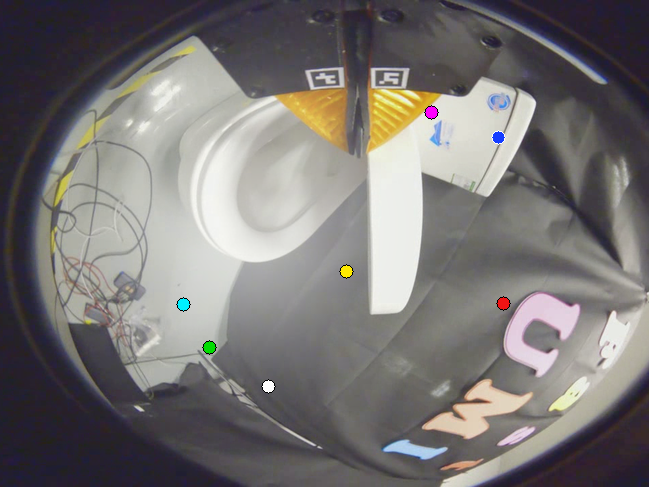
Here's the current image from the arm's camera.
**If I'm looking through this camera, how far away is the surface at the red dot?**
47.4 cm

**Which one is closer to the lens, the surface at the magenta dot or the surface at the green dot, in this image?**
the surface at the magenta dot

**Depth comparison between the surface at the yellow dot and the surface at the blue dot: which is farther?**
the surface at the yellow dot

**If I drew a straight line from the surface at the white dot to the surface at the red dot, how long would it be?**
91.6 cm

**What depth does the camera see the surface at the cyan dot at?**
67.4 cm

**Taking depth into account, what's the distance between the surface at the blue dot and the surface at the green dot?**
139.5 cm

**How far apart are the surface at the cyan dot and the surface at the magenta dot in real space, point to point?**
96.2 cm

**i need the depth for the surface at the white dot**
69.8 cm

